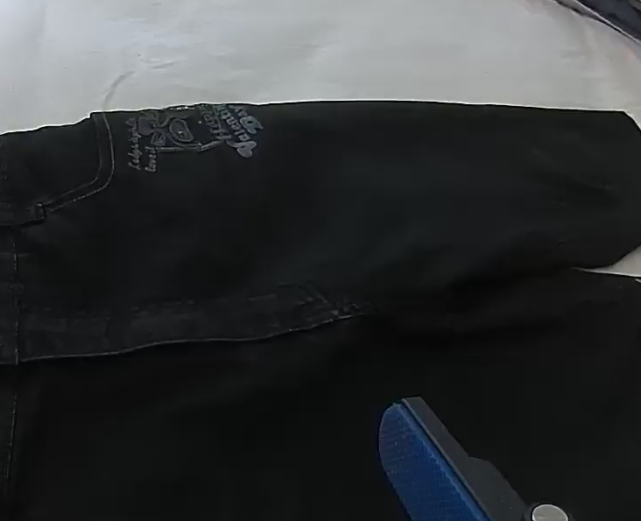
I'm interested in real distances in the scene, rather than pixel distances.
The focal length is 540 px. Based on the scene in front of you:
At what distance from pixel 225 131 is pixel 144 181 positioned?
0.089m

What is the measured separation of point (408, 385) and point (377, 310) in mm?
56

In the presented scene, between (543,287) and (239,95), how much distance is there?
1.141 ft

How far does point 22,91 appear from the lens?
0.493 m

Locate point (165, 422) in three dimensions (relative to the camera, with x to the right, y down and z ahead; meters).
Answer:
(-0.080, 0.087, 0.274)

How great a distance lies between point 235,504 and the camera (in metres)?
0.263

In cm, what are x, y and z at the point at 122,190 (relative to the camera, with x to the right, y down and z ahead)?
(-13.9, -5.0, 36.6)

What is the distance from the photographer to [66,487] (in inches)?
9.21

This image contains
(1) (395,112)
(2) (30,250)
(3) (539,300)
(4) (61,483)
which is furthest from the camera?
(1) (395,112)

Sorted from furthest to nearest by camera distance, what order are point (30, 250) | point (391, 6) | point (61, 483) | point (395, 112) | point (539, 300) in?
point (391, 6) > point (395, 112) > point (539, 300) > point (30, 250) > point (61, 483)

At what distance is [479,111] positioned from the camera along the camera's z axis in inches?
23.15

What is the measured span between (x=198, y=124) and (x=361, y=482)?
0.981ft

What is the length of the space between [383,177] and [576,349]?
21.6 centimetres

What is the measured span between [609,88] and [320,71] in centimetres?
53.3

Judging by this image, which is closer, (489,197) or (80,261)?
(80,261)

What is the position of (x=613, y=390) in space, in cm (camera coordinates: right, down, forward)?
(23.9, 9.8, 38.0)

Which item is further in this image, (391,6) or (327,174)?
(391,6)

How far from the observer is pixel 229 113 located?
1.482 feet

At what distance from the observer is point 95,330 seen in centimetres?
29.0

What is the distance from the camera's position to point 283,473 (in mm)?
282

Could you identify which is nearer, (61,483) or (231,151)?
(61,483)

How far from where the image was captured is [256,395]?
0.303 meters

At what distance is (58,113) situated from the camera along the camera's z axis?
47.3 centimetres
